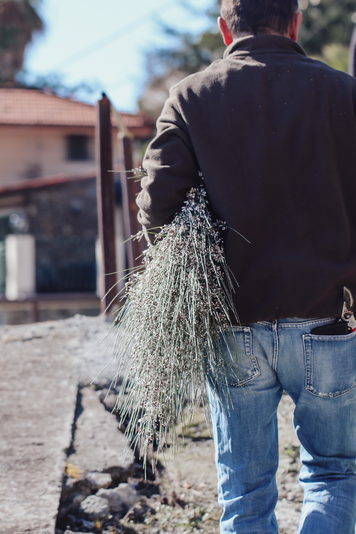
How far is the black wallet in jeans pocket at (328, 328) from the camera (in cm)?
299.1
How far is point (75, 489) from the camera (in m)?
3.545
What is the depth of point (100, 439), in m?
3.769
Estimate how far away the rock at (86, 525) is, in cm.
343.8
